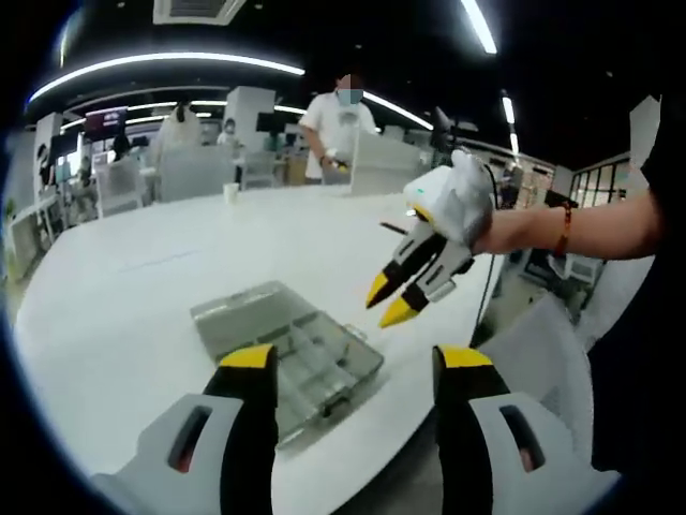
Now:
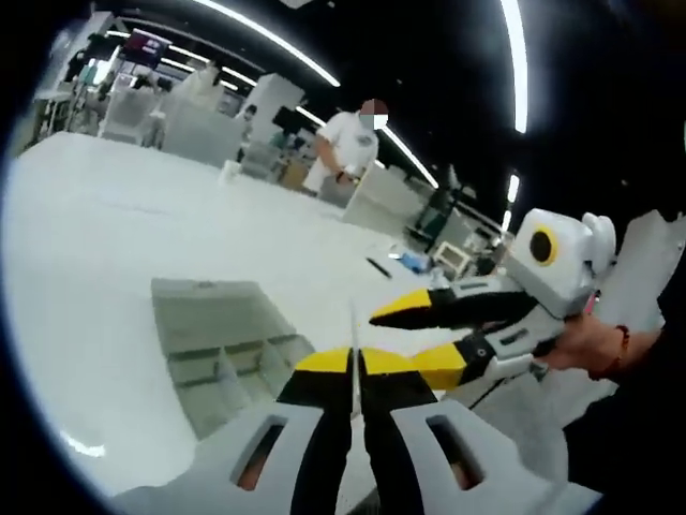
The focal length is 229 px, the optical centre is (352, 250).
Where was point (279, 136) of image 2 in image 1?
[268, 141]
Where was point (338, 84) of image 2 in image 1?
[303, 71]
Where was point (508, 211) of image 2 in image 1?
[513, 133]
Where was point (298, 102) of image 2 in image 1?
[273, 102]
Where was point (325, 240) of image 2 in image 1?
[337, 221]
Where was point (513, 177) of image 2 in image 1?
[505, 99]
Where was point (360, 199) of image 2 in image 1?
[364, 170]
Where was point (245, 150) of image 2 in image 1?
[242, 166]
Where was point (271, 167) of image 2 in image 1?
[272, 171]
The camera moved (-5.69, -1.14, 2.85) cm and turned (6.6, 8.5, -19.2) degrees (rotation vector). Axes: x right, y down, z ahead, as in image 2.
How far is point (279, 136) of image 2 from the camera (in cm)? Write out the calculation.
Same point in image 1: (268, 141)
Lens distortion: too large to triangulate
Estimated depth ~ 345.7 cm
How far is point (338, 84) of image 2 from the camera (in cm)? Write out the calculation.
Same point in image 1: (303, 71)
Lens distortion: too large to triangulate
Estimated depth ~ 342.1 cm
